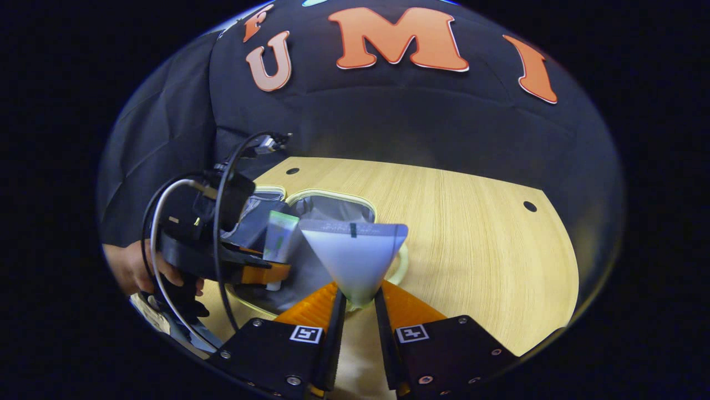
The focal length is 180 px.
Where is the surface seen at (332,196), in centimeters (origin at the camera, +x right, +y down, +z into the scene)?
(-4.6, -5.3, 40.1)

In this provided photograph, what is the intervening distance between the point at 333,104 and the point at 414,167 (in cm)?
37.0

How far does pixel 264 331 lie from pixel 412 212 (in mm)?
417

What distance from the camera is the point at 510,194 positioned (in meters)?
0.420

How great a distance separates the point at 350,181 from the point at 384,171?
13.0cm

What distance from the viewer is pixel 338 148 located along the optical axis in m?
0.657

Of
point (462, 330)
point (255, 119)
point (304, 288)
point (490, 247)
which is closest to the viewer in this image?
point (462, 330)

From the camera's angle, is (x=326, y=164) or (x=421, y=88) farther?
(x=326, y=164)

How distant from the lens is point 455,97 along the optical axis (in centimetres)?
33.1

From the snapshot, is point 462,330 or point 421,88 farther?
point 421,88

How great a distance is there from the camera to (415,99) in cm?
38.7

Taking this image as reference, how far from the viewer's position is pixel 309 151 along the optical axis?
732 millimetres

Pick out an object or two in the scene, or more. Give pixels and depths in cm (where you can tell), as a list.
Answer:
- pale tube [355, 252]
- suitcase [333, 208]: 41.7 cm

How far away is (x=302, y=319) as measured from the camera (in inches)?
3.36

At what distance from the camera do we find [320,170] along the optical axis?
0.681 m

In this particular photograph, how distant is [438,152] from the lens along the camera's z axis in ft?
1.681

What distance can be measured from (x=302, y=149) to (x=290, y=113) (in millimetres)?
196

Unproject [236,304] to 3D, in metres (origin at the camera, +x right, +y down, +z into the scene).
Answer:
(-0.232, 0.196, 0.266)
